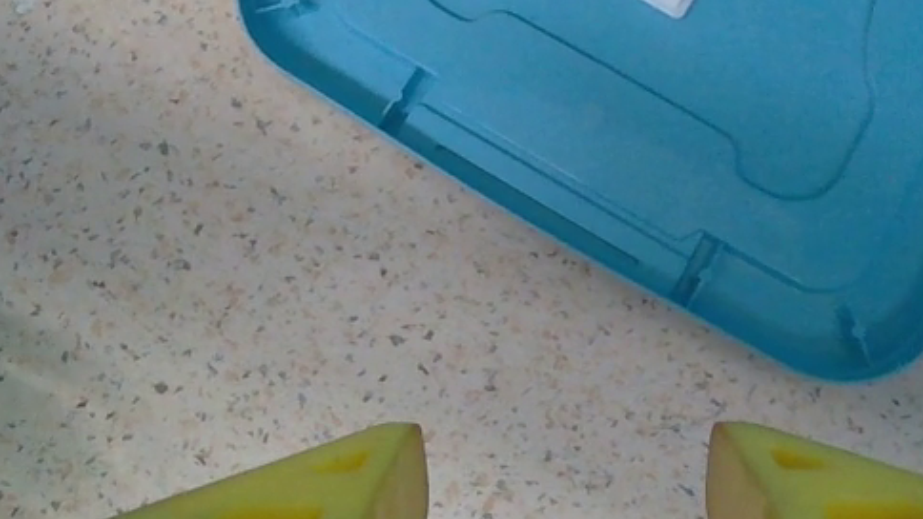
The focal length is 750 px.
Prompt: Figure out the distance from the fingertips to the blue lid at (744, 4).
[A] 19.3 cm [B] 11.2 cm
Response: A

